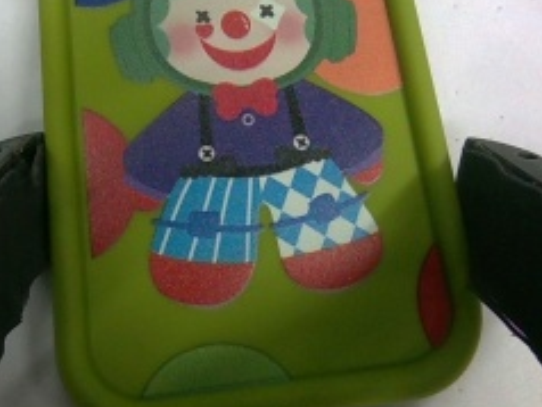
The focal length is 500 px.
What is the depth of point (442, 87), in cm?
10.8
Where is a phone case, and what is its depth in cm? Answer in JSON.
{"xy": [263, 296], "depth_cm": 8.8}
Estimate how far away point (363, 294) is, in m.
0.088
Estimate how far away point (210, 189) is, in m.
0.091
